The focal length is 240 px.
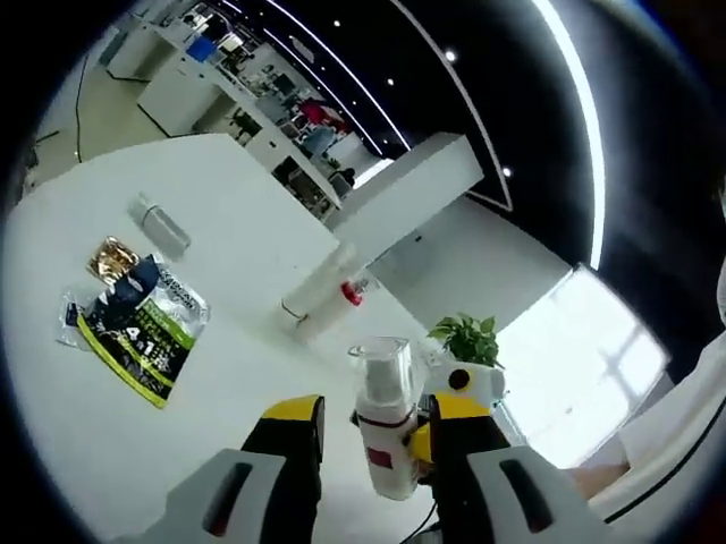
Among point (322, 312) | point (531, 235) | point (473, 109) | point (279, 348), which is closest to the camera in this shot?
point (279, 348)

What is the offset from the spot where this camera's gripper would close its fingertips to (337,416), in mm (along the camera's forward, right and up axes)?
(210, -54, -152)

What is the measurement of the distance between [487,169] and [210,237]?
349.8 cm

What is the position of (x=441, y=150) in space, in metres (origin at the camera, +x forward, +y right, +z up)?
(2.459, 0.817, 1.643)

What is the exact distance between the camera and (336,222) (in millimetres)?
2842

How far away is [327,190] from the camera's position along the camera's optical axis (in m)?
2.534

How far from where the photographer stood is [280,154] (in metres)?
1.857

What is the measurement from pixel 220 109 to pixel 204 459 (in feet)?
10.966

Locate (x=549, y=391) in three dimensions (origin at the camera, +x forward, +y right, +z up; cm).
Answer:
(165.1, 165.9, -98.6)

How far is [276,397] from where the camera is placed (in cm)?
26.3

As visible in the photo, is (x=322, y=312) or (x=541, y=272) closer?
(x=322, y=312)

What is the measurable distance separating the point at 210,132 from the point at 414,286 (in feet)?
11.828

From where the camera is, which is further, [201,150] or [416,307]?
[416,307]

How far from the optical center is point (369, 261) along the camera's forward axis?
3.126m

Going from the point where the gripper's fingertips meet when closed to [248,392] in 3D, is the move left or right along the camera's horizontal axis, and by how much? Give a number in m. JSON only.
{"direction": "left", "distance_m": 0.141}

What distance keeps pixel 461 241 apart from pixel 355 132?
374.3cm

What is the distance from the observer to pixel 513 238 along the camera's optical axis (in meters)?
2.757

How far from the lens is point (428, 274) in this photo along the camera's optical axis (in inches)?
127.64

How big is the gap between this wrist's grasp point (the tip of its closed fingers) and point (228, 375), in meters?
0.195

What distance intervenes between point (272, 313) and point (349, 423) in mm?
221

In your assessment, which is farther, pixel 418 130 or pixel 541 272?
pixel 418 130

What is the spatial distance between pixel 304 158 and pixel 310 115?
220.1 centimetres

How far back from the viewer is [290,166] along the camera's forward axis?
9.535ft

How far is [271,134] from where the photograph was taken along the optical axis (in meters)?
1.797

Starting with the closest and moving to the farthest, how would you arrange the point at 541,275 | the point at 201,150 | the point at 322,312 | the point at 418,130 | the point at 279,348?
the point at 279,348
the point at 322,312
the point at 201,150
the point at 541,275
the point at 418,130

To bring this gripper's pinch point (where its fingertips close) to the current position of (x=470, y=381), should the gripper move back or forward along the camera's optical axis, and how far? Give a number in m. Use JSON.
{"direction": "forward", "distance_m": 0.105}

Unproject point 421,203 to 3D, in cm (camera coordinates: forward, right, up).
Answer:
(281.6, 59.3, 103.9)
